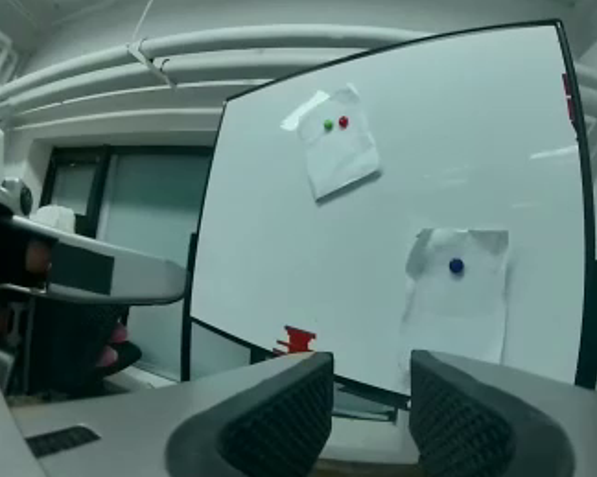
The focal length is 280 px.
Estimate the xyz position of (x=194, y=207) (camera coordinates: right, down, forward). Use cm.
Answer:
(-73.3, -21.0, 198.1)

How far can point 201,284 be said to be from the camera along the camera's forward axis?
1.027 metres

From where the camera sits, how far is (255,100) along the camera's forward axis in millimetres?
993

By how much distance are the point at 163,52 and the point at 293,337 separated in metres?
1.501

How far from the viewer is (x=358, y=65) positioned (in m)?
0.710

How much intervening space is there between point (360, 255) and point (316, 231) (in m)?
0.145

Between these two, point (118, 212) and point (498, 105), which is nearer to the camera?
point (498, 105)

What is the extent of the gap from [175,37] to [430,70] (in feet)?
4.262

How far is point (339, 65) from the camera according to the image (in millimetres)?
755

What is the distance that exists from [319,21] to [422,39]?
1416mm

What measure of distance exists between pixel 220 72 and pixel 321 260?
4.244 feet

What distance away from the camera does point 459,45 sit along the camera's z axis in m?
0.516

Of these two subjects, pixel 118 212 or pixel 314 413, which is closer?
pixel 314 413

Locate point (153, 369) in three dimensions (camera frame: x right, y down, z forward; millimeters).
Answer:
(-1043, 909, 1888)

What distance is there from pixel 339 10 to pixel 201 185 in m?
1.562

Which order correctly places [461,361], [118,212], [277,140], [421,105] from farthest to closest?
[118,212], [277,140], [421,105], [461,361]

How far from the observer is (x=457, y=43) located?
20.45 inches

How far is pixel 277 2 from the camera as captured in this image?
1.704 metres

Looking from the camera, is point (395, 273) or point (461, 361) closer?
point (461, 361)

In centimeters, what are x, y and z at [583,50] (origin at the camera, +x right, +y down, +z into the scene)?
(187.0, -130.6, 99.9)

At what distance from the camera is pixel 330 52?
3.943 ft

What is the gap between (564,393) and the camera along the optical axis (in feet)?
0.166

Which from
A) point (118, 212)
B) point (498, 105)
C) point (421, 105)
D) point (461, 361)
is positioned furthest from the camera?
point (118, 212)
